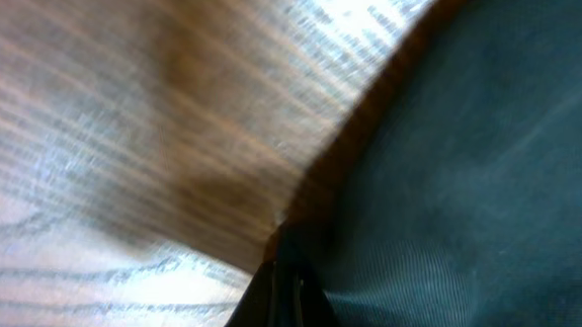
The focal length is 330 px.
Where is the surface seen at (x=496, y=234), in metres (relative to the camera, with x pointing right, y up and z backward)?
(0.065, -0.022, -0.104)

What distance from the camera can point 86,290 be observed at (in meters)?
0.087

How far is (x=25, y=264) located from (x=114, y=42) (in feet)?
0.198

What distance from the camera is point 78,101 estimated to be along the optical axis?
0.066 metres

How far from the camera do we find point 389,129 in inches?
3.12

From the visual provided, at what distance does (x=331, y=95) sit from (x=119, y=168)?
0.051 metres

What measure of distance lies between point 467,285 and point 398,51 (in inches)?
3.24

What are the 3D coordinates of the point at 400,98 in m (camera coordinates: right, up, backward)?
(0.026, 0.015, -0.077)

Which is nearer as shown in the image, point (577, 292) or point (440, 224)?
point (440, 224)

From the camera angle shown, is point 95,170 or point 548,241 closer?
point 95,170

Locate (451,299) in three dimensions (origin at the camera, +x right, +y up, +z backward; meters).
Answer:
(0.053, -0.045, -0.108)

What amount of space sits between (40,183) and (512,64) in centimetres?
11.3

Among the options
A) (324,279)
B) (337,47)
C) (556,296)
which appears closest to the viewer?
(337,47)

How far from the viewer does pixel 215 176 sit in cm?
7.9

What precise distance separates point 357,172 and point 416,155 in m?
0.016

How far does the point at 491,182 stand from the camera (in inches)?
3.70

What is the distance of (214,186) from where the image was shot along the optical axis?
0.263 ft

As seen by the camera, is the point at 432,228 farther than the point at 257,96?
Yes

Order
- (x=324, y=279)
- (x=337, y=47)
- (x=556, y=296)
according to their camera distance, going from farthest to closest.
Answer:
1. (x=556, y=296)
2. (x=324, y=279)
3. (x=337, y=47)

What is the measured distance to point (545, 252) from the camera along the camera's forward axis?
0.365ft

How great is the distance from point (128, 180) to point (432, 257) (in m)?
0.086

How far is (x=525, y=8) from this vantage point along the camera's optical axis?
0.073m

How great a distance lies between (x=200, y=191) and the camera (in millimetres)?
80
